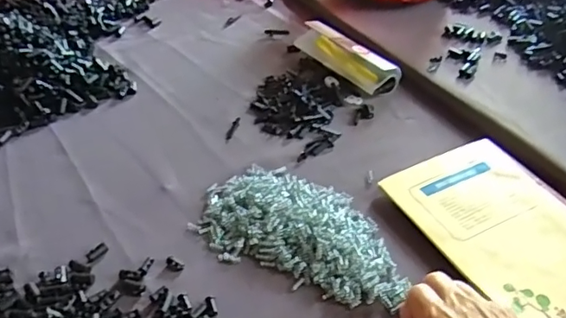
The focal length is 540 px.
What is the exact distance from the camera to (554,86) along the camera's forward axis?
0.644m

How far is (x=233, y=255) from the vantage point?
469 mm

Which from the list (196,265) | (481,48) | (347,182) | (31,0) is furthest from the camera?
(31,0)

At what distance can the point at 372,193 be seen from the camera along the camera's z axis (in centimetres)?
52.7

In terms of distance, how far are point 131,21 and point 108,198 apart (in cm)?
38.6

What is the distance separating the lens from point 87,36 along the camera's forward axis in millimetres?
786

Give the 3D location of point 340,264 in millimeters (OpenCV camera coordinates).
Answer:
(48, 89, 445)

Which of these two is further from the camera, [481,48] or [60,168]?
[481,48]

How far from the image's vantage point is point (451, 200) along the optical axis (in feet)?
1.626

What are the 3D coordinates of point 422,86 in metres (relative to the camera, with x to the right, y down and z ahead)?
(0.171, -0.088, 0.653)

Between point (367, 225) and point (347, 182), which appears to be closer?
point (367, 225)

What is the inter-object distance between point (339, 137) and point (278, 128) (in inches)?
2.76

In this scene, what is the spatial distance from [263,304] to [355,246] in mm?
92

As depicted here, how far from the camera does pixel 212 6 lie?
0.876 metres

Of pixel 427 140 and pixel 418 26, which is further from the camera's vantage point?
pixel 418 26

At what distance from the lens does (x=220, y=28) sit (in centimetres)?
81.8

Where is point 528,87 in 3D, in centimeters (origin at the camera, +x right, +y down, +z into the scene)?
(29.7, -8.6, 63.9)

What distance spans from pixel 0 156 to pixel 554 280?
56.0 cm

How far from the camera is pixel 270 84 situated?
2.224 ft

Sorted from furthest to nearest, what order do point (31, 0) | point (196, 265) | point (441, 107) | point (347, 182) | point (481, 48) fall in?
point (31, 0)
point (481, 48)
point (441, 107)
point (347, 182)
point (196, 265)

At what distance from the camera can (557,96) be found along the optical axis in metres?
0.628

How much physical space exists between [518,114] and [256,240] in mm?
346

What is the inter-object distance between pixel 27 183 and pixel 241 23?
0.404m
